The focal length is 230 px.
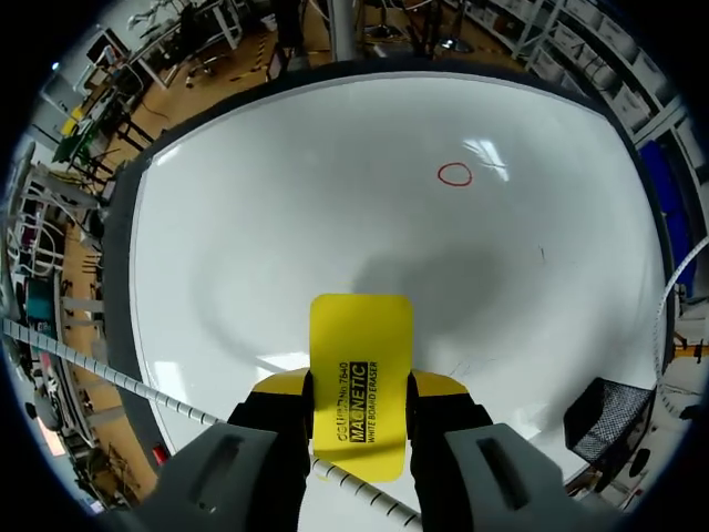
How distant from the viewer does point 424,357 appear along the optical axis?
0.160 m

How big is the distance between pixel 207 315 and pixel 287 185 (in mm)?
135

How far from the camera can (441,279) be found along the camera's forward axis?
0.168 metres

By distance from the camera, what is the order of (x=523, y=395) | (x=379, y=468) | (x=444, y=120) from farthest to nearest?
1. (x=444, y=120)
2. (x=523, y=395)
3. (x=379, y=468)

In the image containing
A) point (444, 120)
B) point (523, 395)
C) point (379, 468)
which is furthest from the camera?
point (444, 120)

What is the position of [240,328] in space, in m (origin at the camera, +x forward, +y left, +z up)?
(0.171, 0.098, -0.047)

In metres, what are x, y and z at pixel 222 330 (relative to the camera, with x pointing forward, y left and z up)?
(0.171, 0.119, -0.051)

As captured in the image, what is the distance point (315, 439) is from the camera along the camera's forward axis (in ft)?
0.287

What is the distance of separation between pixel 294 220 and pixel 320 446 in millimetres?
159

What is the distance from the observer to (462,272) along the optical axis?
0.549ft

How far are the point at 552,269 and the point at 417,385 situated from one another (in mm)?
178

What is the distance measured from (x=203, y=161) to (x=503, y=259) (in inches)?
12.51

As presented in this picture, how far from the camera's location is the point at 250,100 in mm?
210

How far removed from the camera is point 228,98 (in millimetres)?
219

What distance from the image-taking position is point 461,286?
6.54 inches

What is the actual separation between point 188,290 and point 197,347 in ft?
0.177

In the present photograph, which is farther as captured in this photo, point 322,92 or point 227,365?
point 322,92

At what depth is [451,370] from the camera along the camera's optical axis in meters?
0.158

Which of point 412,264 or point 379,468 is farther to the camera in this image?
point 412,264

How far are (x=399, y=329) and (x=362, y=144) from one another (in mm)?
164

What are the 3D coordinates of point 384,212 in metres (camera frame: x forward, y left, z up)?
(0.177, -0.019, 0.046)

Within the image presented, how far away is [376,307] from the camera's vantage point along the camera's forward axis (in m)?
0.101

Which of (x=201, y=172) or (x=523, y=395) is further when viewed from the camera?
(x=201, y=172)
